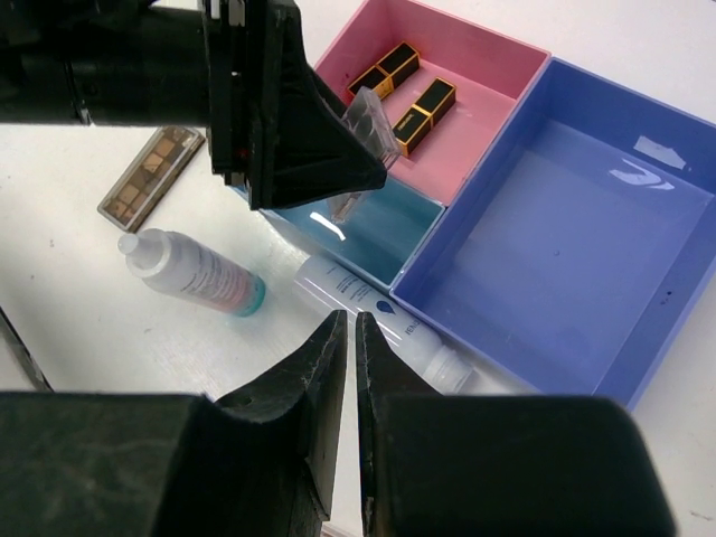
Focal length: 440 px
**Say the depth of the spot at pixel x=602, y=376. Measure in m.**
0.333

**The spot at pixel x=310, y=496 vs the spot at pixel x=88, y=78: is the first one nearer the camera? Answer yes or no.**
yes

**Compute the depth of the spot at pixel x=328, y=391 in camera coordinates. Measure in m.**
0.089

**From the spot at pixel x=425, y=210, how far is the spot at pixel x=465, y=275 in m?**
0.069

**is the spot at pixel x=425, y=210 behind the spot at pixel x=377, y=69 depth-wise
Answer yes or no.**
no

**What is the distance between the camera and the spot at pixel x=465, y=275 in m?**
0.373

**Taking depth into account, what's the distance between the spot at pixel x=310, y=496 and the spot at pixel x=602, y=376 in m?**
0.327

**how far the spot at pixel x=377, y=69 from the spot at pixel x=88, y=78
Measure in m.**
0.285

